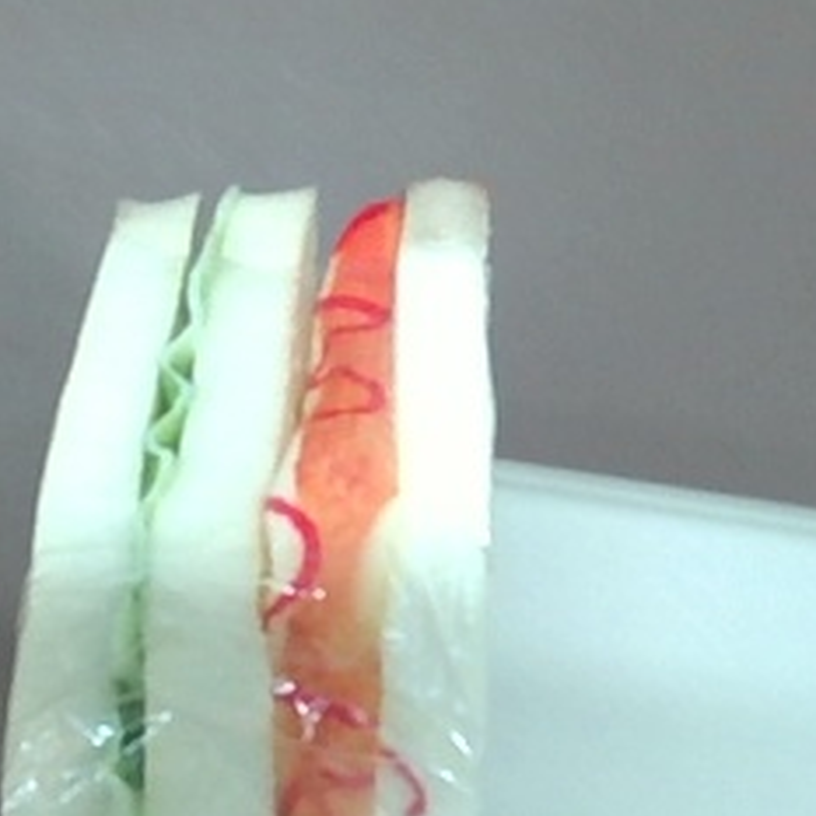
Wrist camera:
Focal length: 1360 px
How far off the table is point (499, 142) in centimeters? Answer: It's 0.0 centimeters up.
